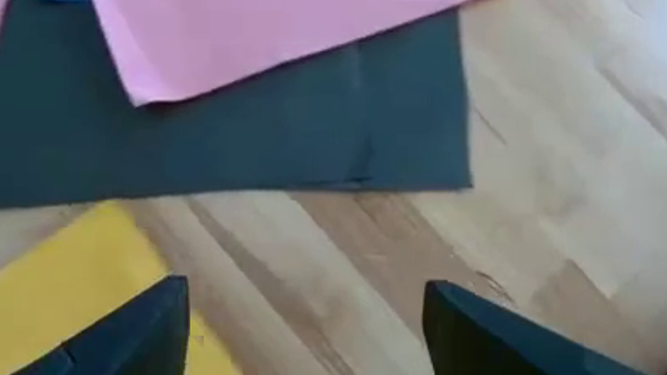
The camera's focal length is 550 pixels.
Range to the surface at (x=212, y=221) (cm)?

26.0 centimetres.

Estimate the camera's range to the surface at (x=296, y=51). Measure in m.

0.287 metres.

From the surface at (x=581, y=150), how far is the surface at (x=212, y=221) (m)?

0.192 metres.

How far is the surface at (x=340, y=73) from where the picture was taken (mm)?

289 millimetres.

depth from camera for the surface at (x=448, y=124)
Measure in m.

0.292 metres.

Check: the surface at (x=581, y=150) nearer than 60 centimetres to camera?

Yep.

